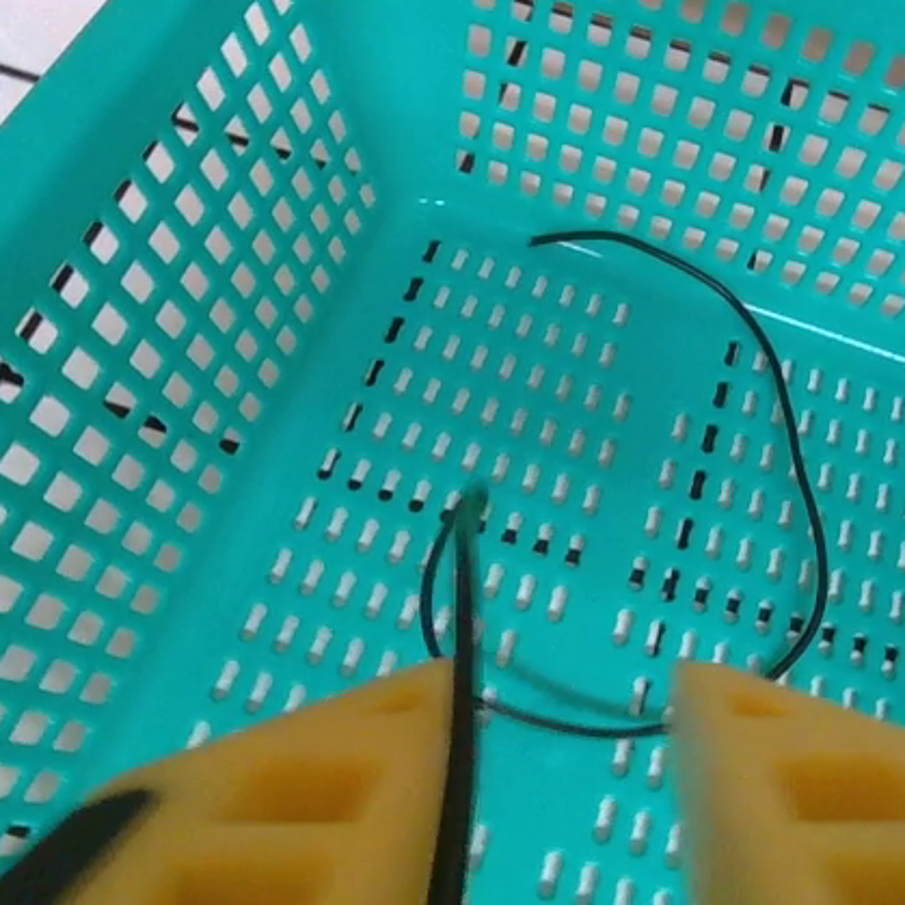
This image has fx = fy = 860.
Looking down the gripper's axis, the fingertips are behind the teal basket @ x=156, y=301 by 10.1 cm.
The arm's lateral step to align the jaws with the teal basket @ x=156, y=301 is 8.8 cm left.
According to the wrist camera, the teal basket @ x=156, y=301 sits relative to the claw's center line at 0.9 cm up.
